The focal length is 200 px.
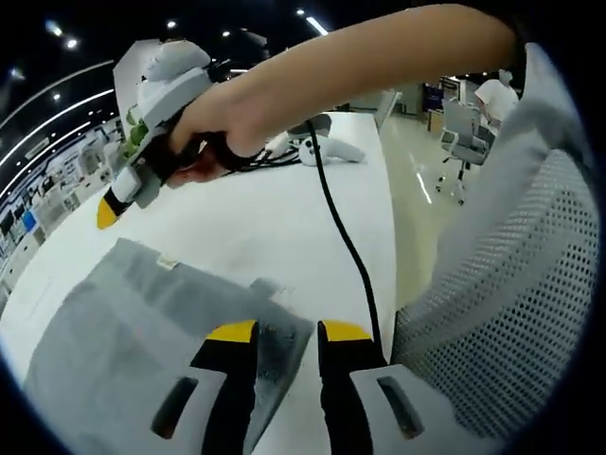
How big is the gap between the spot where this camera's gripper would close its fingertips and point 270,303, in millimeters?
45

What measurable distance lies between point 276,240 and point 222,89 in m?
0.167

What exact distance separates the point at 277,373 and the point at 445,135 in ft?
8.782

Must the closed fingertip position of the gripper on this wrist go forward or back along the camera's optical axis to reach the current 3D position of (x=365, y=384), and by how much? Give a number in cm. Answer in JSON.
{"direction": "back", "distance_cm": 7.5}

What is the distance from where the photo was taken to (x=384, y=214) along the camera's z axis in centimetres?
25.1

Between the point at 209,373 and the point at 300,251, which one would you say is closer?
the point at 209,373

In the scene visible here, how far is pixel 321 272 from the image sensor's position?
18.6cm

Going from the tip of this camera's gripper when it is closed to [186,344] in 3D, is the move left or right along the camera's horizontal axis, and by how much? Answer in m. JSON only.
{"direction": "left", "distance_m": 0.092}

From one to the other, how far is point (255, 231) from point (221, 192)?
0.151m

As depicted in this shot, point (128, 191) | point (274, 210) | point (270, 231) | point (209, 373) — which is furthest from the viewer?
point (274, 210)

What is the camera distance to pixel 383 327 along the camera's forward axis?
0.441ft

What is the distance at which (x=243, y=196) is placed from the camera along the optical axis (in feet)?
1.056

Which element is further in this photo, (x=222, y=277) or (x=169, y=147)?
(x=222, y=277)

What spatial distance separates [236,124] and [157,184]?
0.094 meters

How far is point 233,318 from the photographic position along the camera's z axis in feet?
0.495

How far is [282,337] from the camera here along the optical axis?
0.136m

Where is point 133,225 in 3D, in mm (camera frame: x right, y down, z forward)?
(-323, -10, 294)

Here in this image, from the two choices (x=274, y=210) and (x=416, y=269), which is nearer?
(x=274, y=210)

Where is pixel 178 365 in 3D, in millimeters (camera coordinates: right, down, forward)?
(-97, 109, 112)

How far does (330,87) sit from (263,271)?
0.544 ft

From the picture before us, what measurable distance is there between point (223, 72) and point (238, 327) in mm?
199

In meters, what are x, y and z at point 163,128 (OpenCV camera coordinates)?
(-0.108, -0.081, 0.118)

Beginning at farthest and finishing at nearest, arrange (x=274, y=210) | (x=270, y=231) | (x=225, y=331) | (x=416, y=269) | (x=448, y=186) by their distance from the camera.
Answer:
(x=448, y=186) → (x=416, y=269) → (x=274, y=210) → (x=270, y=231) → (x=225, y=331)

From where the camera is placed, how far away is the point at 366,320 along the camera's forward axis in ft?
0.465

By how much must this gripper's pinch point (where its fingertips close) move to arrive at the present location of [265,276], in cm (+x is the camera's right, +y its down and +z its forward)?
(-2.9, -0.6, 6.3)

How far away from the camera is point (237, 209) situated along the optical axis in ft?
0.952

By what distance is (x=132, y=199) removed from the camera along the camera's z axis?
129mm
